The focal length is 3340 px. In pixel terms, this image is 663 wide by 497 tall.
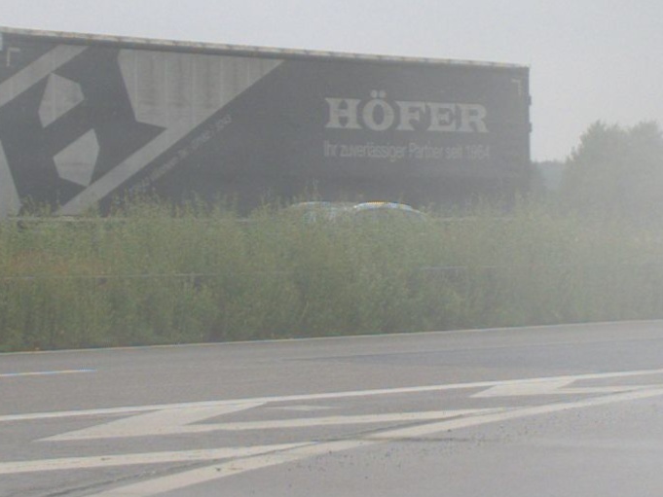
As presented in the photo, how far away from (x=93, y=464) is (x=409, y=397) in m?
7.07

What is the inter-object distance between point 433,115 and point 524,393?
94.9ft

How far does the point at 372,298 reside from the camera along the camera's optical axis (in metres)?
38.8

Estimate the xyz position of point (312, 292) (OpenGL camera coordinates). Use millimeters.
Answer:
(-218, -494, -37841)

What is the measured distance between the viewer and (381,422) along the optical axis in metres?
21.7

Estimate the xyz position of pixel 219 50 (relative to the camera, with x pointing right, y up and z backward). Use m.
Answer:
(-1.66, 2.93, -49.59)

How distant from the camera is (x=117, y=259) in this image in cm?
3599

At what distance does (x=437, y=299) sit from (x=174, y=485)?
2292 cm

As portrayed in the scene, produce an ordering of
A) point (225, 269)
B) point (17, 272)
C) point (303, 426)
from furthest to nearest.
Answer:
point (225, 269)
point (17, 272)
point (303, 426)

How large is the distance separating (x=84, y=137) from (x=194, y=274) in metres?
10.5

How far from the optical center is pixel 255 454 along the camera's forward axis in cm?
1887

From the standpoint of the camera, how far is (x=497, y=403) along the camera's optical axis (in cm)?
2412

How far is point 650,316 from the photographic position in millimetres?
43631

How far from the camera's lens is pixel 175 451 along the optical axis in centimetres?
1910

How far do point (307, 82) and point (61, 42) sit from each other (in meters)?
5.38

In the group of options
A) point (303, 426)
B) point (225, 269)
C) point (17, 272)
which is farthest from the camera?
point (225, 269)

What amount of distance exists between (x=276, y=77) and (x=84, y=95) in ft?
14.2

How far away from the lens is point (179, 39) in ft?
160

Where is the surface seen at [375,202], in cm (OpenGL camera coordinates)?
(55, 58, -4205)

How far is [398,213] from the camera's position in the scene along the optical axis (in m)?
42.1

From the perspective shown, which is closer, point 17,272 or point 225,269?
point 17,272

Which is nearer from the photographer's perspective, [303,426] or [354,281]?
[303,426]
